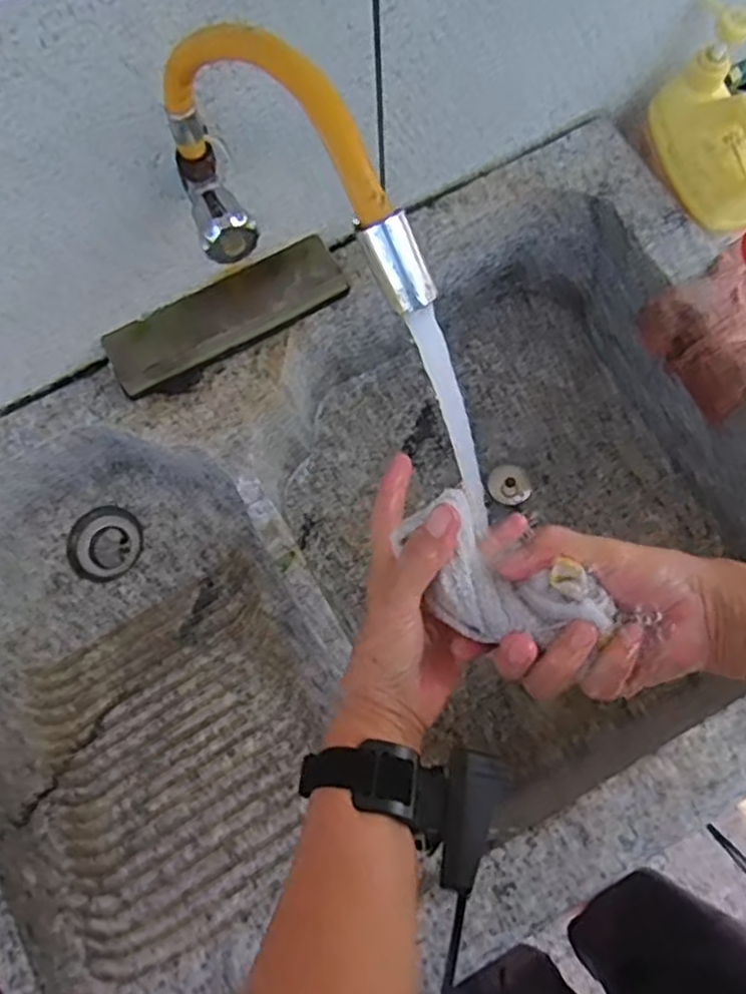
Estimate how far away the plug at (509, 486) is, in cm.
78.1
